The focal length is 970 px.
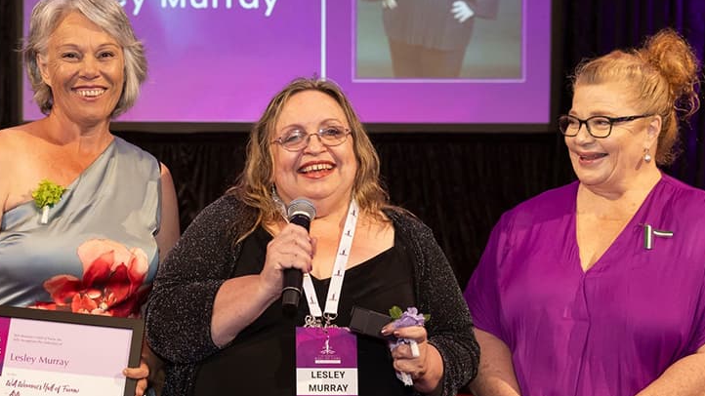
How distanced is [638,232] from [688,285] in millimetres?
187

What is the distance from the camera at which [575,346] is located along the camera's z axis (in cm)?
254

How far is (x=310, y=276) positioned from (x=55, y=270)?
0.70m

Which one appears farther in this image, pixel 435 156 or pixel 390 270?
pixel 435 156

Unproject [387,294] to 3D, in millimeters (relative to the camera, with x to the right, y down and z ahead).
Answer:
(84, 232, 2358)

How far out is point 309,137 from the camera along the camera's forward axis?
7.94 ft

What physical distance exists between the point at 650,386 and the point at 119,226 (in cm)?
145

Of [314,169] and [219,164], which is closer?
[314,169]

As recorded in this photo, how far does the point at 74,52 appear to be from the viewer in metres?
2.64

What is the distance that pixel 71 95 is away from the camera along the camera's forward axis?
8.73 feet

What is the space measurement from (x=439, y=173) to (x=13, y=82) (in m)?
2.80

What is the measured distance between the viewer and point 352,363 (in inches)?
89.7

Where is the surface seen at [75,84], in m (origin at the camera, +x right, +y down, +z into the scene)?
(-0.76, -0.31, 2.66)

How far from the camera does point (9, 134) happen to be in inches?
103

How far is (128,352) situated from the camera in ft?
7.82

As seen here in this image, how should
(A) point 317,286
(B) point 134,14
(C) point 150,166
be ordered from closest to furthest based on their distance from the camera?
1. (A) point 317,286
2. (C) point 150,166
3. (B) point 134,14

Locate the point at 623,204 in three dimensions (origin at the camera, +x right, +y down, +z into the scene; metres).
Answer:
(0.73, 0.02, 2.66)

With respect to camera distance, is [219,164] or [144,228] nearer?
[144,228]

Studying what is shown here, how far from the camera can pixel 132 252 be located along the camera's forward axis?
2620 mm

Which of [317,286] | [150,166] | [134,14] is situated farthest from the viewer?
[134,14]

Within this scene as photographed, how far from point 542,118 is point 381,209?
3.85 meters

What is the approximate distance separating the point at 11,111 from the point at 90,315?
4.12 meters

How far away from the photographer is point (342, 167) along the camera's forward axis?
7.95 feet
